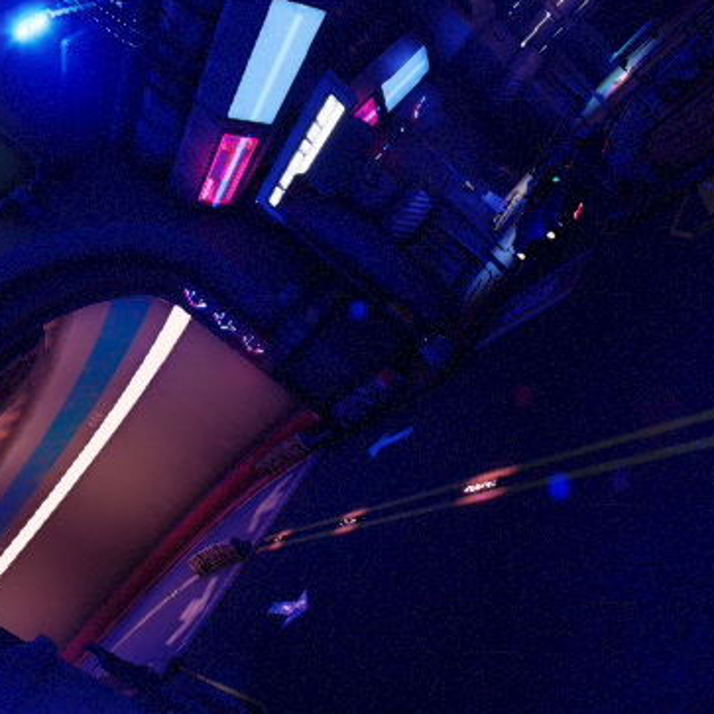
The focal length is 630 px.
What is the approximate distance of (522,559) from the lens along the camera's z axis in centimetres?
883

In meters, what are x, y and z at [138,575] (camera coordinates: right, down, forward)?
(-14.17, 14.64, 43.77)

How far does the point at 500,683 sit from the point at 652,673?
229cm

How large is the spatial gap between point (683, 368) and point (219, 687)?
14151 millimetres

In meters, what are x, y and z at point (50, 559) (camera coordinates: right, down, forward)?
(-20.13, 13.71, 44.96)

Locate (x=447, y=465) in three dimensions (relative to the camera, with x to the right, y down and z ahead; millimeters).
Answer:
(2086, 2437, 13831)

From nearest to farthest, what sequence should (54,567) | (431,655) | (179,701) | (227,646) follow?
1. (431,655)
2. (179,701)
3. (227,646)
4. (54,567)

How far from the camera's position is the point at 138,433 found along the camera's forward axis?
38.4m

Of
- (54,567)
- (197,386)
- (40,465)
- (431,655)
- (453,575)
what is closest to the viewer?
(431,655)

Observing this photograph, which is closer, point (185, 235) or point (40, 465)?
point (185, 235)

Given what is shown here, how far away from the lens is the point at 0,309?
22.6m

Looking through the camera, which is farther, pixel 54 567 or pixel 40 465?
pixel 54 567

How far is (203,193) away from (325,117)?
8.95m

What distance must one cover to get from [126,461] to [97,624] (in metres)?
14.0

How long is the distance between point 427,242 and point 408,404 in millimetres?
7092

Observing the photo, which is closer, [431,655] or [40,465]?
[431,655]

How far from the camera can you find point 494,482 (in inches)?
436

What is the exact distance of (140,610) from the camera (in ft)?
128

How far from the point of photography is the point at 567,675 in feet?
21.5

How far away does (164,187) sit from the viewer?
23478 millimetres

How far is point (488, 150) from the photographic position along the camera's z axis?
32.8m

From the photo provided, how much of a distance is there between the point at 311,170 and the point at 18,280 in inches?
469

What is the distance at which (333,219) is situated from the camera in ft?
75.3
